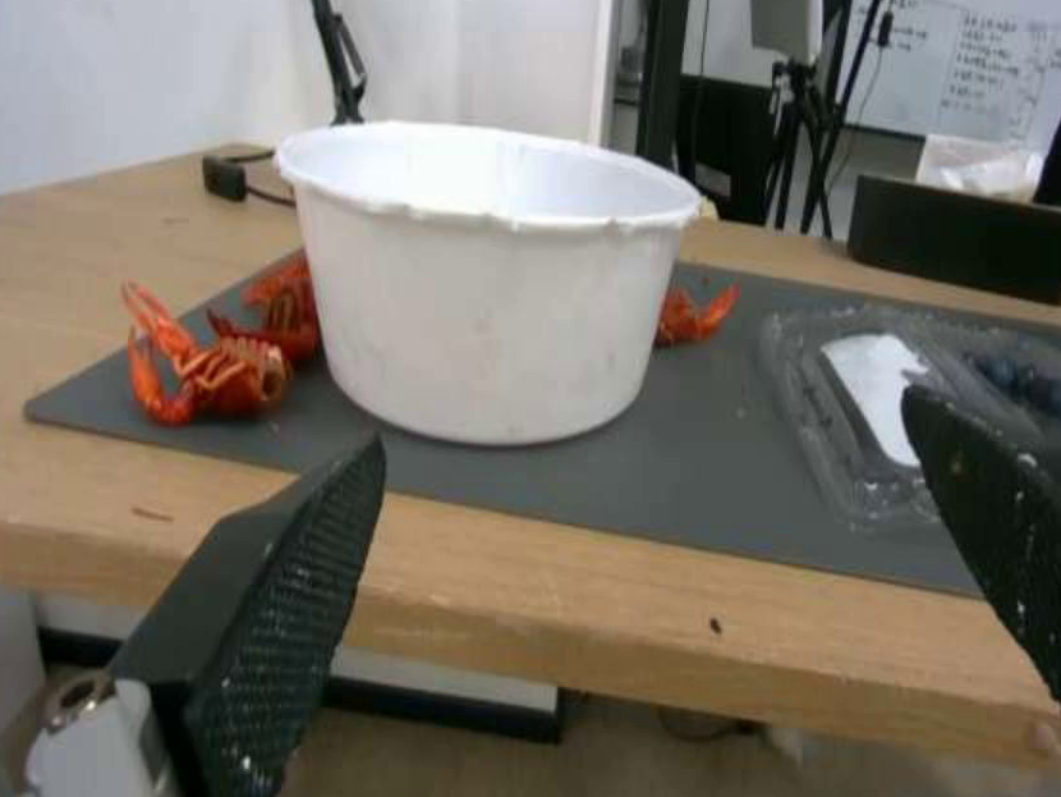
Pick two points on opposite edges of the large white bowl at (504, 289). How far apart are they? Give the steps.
Physical size ≈ 17.4 cm
Edge pixels: (309, 259), (658, 313)
Size in pixels = √((658 − 309)² + (313 − 259)²) = 353 px
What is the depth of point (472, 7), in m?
0.743
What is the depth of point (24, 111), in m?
0.852
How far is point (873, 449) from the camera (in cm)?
32.3
